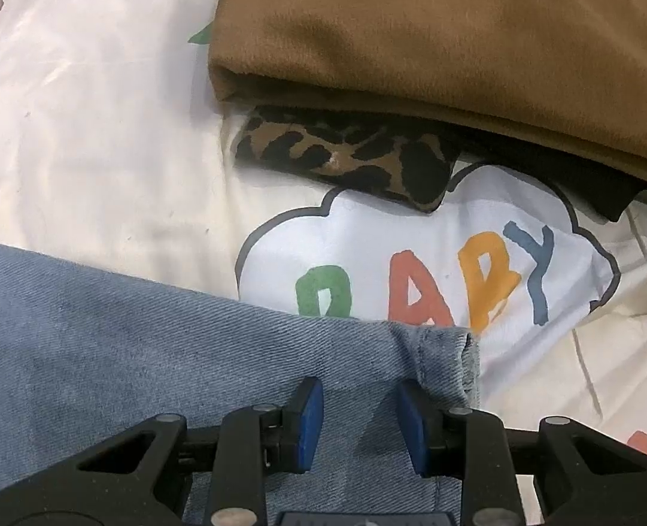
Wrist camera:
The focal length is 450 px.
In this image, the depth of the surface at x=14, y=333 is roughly sixteen centimetres.
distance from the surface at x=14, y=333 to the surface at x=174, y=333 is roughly eight centimetres
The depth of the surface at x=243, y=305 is sixteen centimetres.
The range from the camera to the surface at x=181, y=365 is sixteen centimetres.
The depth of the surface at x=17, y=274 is seventeen centimetres.
